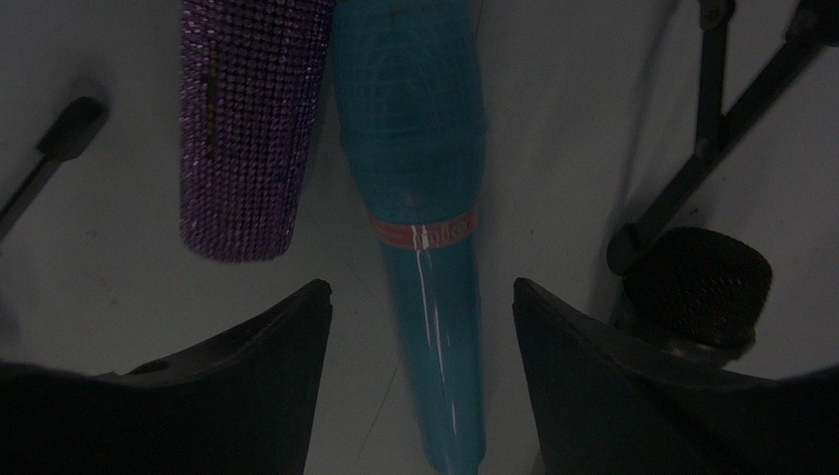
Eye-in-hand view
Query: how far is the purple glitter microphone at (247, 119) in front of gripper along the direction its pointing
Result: approx. 16 mm
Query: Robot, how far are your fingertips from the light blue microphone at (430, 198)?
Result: approx. 38 mm
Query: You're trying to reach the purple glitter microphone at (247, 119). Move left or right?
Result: left
